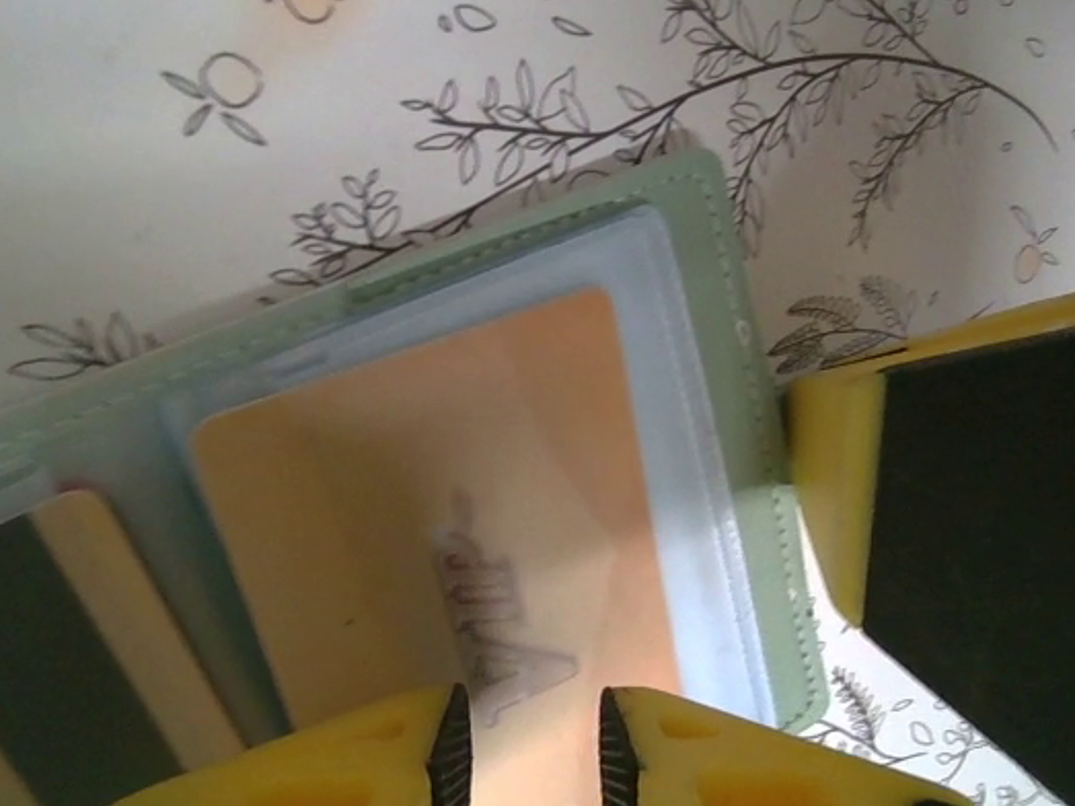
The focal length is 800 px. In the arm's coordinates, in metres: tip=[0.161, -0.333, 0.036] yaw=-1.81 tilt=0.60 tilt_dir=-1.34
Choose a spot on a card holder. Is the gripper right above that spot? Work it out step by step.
Card holder: at (720, 305)
Going straight down, the gripper lands at: (467, 662)
Error right in the picture ≈ 0.047 m
Error up in the picture ≈ 0.045 m
Picture right, in the arm's axes = (cos(yaw), sin(yaw)) = (cos(-1.81), sin(-1.81)) = (-0.237, -0.972)
Picture up, in the arm's axes = (-sin(yaw), cos(yaw)) = (0.972, -0.237)
Move = error right × picture right + error up × picture up = 0.047 × (-0.237, -0.972) + 0.045 × (0.972, -0.237) = (0.033, -0.056) m
New position = tip + move = (0.161, -0.333) + (0.033, -0.056) = (0.194, -0.389) m
Length of the move = √(0.033² + (-0.056)²) = 0.065 m
Lined up (within 0.02 m)? 0.065 ≥ 0.02, so no
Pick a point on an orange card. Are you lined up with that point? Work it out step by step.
Orange card: at (432, 469)
Going straight down, the gripper lands at: (467, 662)
Error right in the picture ≈ -0.004 m
Error up in the picture ≈ 0.027 m
Picture right, in the arm's axes = (cos(yaw), sin(yaw)) = (cos(-1.81), sin(-1.81)) = (-0.237, -0.972)
Picture up, in the arm's axes = (-sin(yaw), cos(yaw)) = (0.972, -0.237)
Move = error right × picture right + error up × picture up = -0.004 × (-0.237, -0.972) + 0.027 × (0.972, -0.237) = (0.027, -0.003) m
New position = tip + move = (0.161, -0.333) + (0.027, -0.003) = (0.188, -0.336) m
Length of the move = √(0.027² + (-0.003)²) = 0.027 m
Lined up (within 0.02 m)? 0.027 ≥ 0.02, so no
